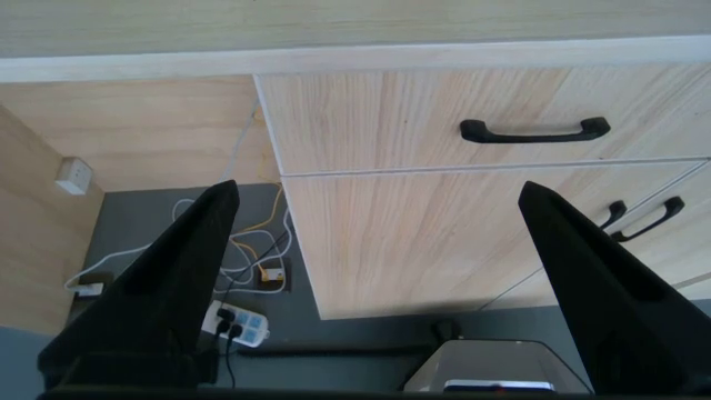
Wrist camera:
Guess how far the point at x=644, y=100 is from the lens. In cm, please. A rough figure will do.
About 30 centimetres
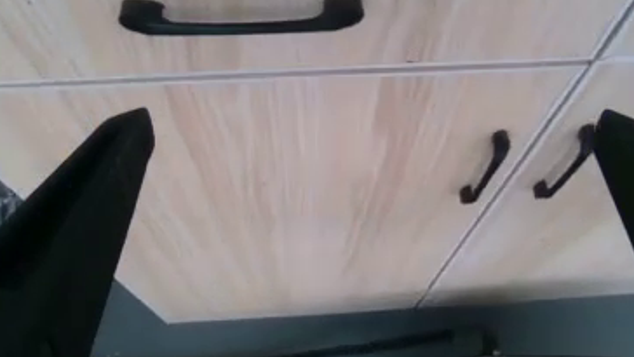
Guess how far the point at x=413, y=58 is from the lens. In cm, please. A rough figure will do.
About 36 centimetres
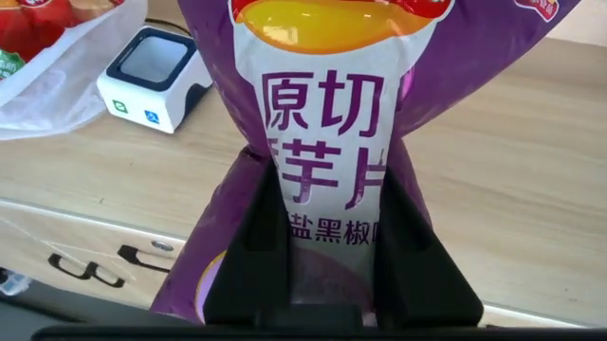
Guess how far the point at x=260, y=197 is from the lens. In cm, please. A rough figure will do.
About 9 centimetres
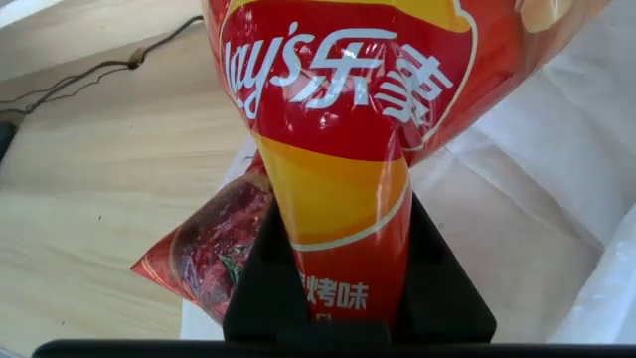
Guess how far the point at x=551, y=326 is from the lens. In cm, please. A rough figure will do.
About 21 centimetres
